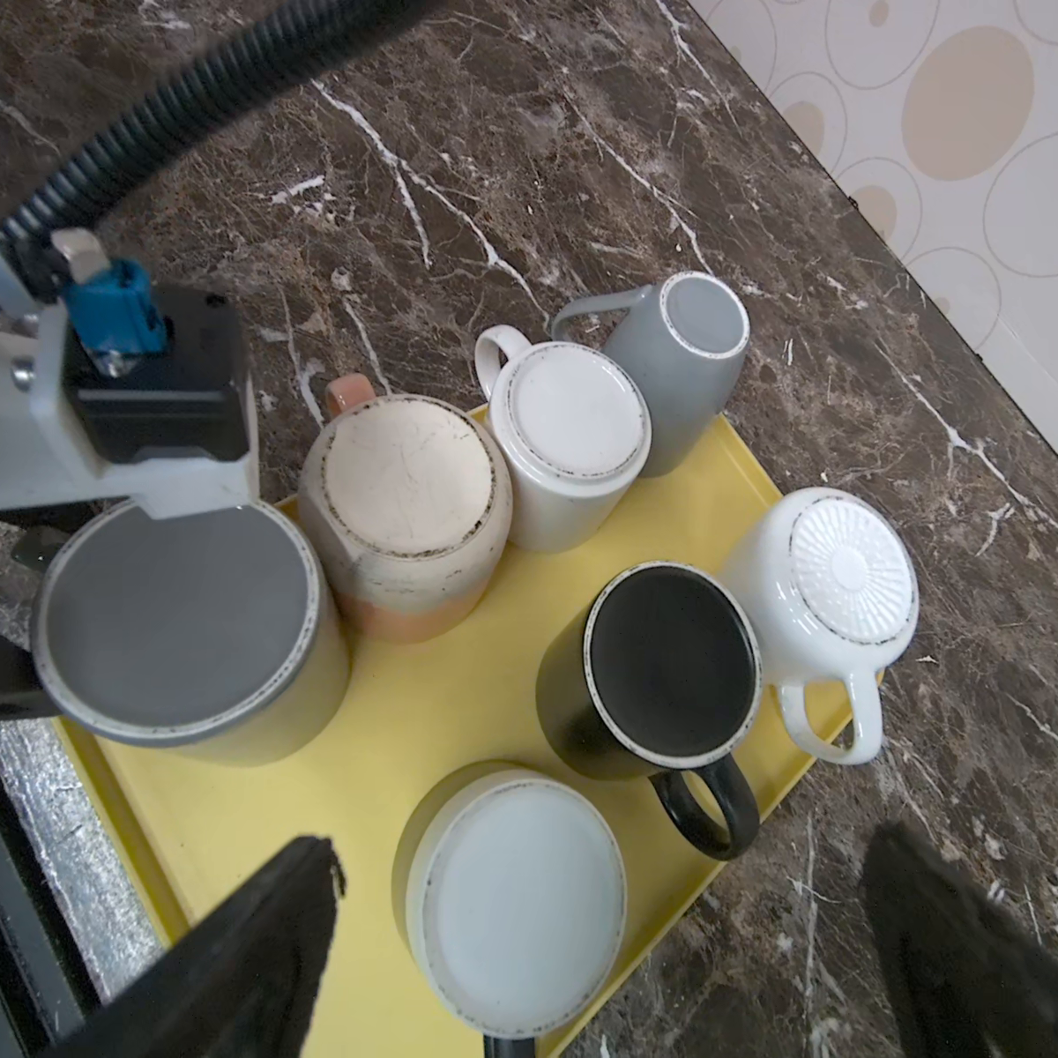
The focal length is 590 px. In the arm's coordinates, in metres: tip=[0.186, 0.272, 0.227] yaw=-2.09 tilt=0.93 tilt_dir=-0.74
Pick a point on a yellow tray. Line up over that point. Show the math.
Yellow tray: at (396, 725)
Where the gripper would land: (493, 838)
Error right in the image ≈ -0.036 m
Error up in the image ≈ 0.044 m
Image right, in the arm's axes = (cos(yaw), sin(yaw)) = (cos(-2.09), sin(-2.09)) = (-0.496, -0.868)
Image up, in the arm's axes = (-sin(yaw), cos(yaw)) = (0.868, -0.496)
Move = error right × image right + error up × image up = -0.036 × (-0.496, -0.868) + 0.044 × (0.868, -0.496) = (0.056, 0.009) m
Target = tip + move = (0.186, 0.272) + (0.056, 0.009) = (0.242, 0.281) m
Distance to move = √(0.056² + 0.009²) = 0.057 m
Lined up to begin with (within 0.02 m)? 0.057 ≥ 0.02, so no
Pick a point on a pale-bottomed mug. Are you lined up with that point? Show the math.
Pale-bottomed mug: at (526, 908)
Where the gripper would land: (493, 838)
Error right in the image ≈ 0.012 m
Error up in the image ≈ -0.019 m
Image right, in the arm's axes = (cos(yaw), sin(yaw)) = (cos(-2.09), sin(-2.09)) = (-0.496, -0.868)
Image up, in the arm's axes = (-sin(yaw), cos(yaw)) = (0.868, -0.496)
Move = error right × image right + error up × image up = 0.012 × (-0.496, -0.868) + (-0.019) × (0.868, -0.496) = (-0.022, -0.001) m
Target = tip + move = (0.186, 0.272) + (-0.022, -0.001) = (0.164, 0.271) m
Distance to move = √((-0.022)² + (-0.001)²) = 0.022 m
Lined up (within 0.02 m)? 0.022 ≥ 0.02, so no
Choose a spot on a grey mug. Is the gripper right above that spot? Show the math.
Grey mug: at (175, 624)
Where the gripper would land: (493, 838)
Error right in the image ≈ -0.102 m
Error up in the image ≈ 0.055 m
Image right, in the arm's axes = (cos(yaw), sin(yaw)) = (cos(-2.09), sin(-2.09)) = (-0.496, -0.868)
Image up, in the arm's axes = (-sin(yaw), cos(yaw)) = (0.868, -0.496)
Move = error right × image right + error up × image up = -0.102 × (-0.496, -0.868) + 0.055 × (0.868, -0.496) = (0.098, 0.061) m
Target = tip + move = (0.186, 0.272) + (0.098, 0.061) = (0.284, 0.333) m
Distance to move = √(0.098² + 0.061²) = 0.115 m
Lined up (within 0.02 m)? 0.115 ≥ 0.02, so no
